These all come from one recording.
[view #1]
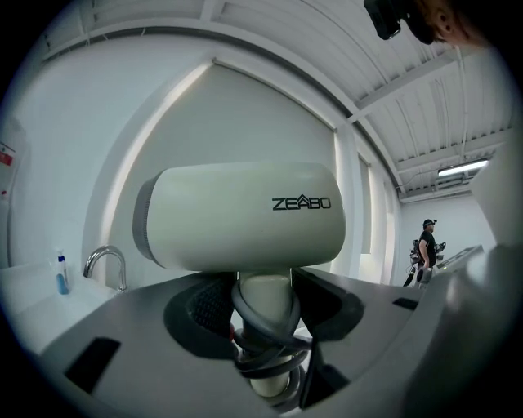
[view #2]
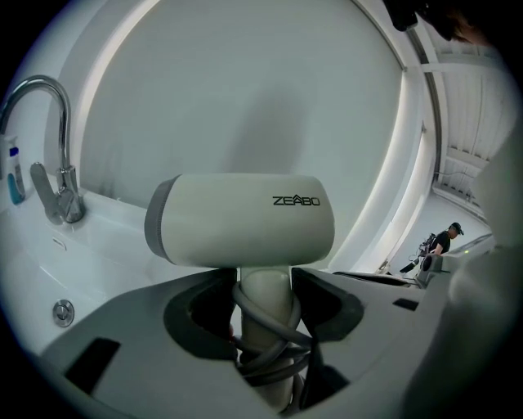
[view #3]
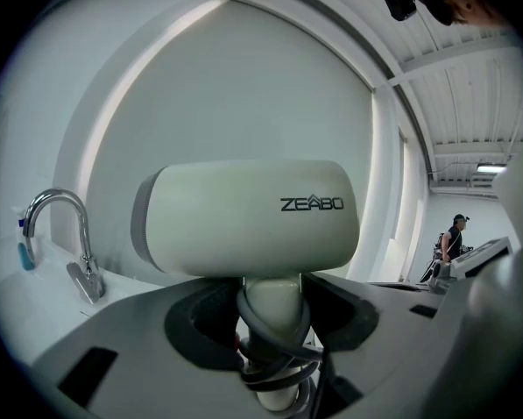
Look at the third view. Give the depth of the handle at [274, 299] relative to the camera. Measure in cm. about 7.0 cm
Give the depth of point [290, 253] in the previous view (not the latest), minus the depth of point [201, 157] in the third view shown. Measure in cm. -35.3 cm
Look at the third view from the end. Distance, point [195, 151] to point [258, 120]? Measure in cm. about 50.7 cm
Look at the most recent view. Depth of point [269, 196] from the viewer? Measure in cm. about 6.3 cm
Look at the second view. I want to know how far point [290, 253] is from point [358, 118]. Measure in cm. about 74.3 cm
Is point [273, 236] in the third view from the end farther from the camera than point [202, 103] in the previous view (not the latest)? no
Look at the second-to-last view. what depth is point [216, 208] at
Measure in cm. about 6.1 cm
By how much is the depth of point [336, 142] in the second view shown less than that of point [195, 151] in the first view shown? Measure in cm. 12.2 cm
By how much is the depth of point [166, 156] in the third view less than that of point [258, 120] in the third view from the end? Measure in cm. 40.1 cm
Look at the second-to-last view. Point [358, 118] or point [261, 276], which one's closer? point [261, 276]
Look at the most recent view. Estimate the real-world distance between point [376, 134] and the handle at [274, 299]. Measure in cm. about 145.3 cm
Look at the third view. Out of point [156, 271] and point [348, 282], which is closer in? point [348, 282]
